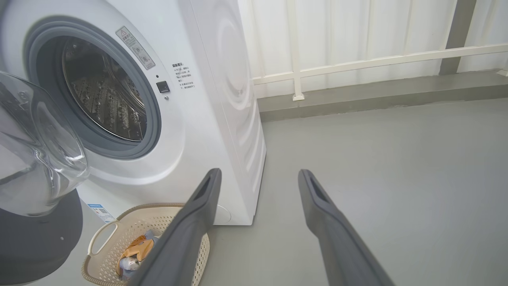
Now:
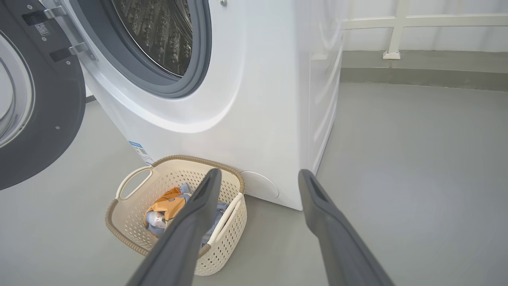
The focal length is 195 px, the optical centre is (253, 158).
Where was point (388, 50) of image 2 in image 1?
[295, 94]
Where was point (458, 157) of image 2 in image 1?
[351, 160]
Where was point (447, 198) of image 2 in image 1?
[348, 190]
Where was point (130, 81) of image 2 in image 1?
[91, 151]
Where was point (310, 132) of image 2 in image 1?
[242, 164]
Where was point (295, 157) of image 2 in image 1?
[236, 186]
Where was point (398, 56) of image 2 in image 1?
[303, 97]
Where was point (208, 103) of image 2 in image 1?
[163, 158]
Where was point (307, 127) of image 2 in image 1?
[237, 161]
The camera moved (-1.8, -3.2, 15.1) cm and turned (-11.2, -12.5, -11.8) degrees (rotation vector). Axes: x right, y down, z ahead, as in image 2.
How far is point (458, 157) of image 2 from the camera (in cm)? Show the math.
Same point in image 1: (351, 160)
Lens distortion: too large to triangulate
Depth ≈ 53.1 cm
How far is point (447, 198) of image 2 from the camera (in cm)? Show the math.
Same point in image 1: (348, 190)
Lens distortion: too large to triangulate
Depth ≈ 45.4 cm
